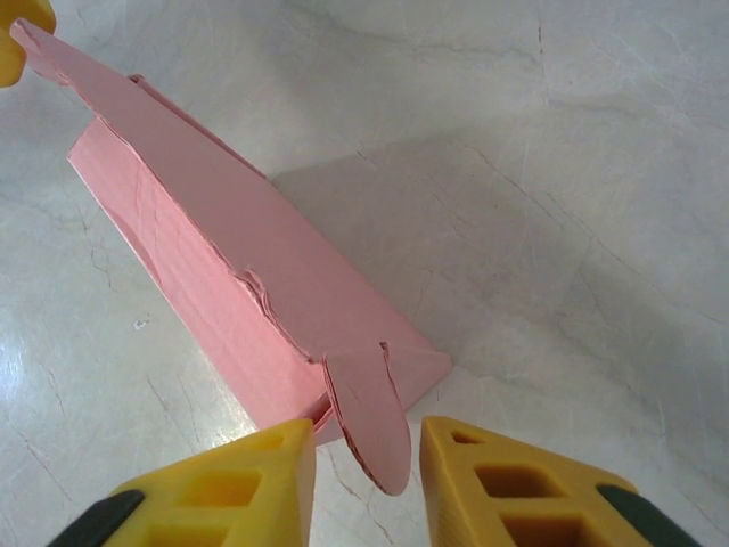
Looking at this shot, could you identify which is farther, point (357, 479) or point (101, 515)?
point (357, 479)

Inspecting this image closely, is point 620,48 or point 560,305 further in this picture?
point 620,48

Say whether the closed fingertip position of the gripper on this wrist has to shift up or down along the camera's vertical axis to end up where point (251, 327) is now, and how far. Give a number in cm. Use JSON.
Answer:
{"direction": "up", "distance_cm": 2.0}

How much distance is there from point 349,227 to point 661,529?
20.5 cm

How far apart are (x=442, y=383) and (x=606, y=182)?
0.403 ft

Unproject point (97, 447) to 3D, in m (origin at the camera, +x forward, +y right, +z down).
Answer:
(0.259, -0.153, 0.101)

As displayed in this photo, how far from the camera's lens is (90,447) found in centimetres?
26.0

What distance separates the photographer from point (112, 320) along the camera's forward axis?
27.9 cm

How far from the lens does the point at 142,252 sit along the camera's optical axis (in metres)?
0.153

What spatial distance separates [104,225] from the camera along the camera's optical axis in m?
0.301

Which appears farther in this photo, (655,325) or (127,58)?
(127,58)

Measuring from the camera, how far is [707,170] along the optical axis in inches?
7.85

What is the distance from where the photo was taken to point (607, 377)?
0.191 m

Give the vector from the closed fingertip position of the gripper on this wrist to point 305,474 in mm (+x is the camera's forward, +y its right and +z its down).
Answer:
(-11, -11, 2)

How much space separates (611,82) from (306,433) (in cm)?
23.1

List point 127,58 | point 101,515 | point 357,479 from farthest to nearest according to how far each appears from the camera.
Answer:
point 127,58
point 357,479
point 101,515

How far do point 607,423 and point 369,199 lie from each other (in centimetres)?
15.5

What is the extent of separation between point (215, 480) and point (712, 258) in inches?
8.48

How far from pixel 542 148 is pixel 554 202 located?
0.030m

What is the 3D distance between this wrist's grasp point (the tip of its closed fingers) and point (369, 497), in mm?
134

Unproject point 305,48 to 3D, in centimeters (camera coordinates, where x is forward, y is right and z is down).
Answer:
(28.7, -3.4, -14.6)

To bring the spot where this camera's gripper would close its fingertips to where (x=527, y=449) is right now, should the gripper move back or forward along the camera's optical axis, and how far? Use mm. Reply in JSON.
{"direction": "back", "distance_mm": 18}

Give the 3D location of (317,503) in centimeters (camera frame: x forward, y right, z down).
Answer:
(21.4, -2.0, 11.0)

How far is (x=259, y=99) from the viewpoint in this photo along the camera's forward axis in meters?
0.288

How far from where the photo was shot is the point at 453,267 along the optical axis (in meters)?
0.223

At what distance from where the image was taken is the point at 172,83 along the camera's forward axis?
31.6cm

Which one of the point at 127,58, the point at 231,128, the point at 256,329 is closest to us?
the point at 256,329
